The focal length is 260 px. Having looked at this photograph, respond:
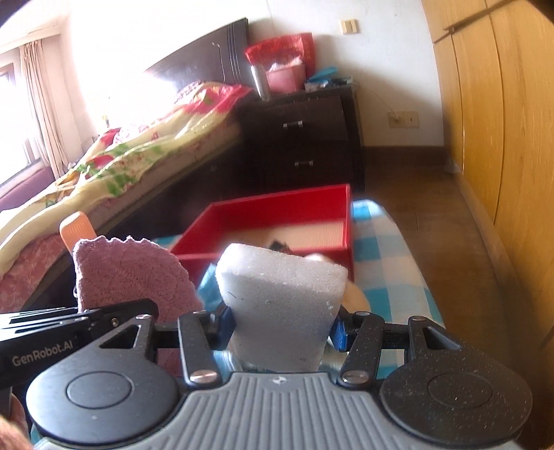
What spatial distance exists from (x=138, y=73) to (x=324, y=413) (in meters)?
2.287

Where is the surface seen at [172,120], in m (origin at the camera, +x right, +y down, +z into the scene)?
(-0.492, -0.554, 1.024)

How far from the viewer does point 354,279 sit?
34.0 cm

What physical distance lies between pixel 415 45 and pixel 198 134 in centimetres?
116.2

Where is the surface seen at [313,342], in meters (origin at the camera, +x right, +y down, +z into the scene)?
(0.016, 0.046, 0.110)

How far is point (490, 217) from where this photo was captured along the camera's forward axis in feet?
1.885

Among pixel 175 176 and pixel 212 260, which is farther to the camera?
pixel 175 176

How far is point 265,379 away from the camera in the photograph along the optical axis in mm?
56

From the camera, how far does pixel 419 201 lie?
0.956 m

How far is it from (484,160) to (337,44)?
3.234ft

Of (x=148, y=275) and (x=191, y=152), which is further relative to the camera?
(x=191, y=152)

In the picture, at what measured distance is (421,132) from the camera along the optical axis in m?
1.165

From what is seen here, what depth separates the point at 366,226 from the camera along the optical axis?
17.00 inches

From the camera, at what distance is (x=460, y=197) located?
35.50 inches

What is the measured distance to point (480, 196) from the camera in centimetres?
65.0

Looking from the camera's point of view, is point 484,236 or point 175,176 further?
point 175,176

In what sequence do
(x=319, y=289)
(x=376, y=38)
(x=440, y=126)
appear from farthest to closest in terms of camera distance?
(x=440, y=126), (x=376, y=38), (x=319, y=289)

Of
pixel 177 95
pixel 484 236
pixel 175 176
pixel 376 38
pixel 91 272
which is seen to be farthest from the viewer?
pixel 177 95

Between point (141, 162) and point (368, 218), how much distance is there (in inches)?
27.73

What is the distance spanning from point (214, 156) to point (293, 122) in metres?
0.370

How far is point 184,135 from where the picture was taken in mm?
865

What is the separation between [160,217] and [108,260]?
70.1 centimetres

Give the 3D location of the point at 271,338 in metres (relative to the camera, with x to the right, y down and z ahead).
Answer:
(-0.004, 0.046, 0.116)
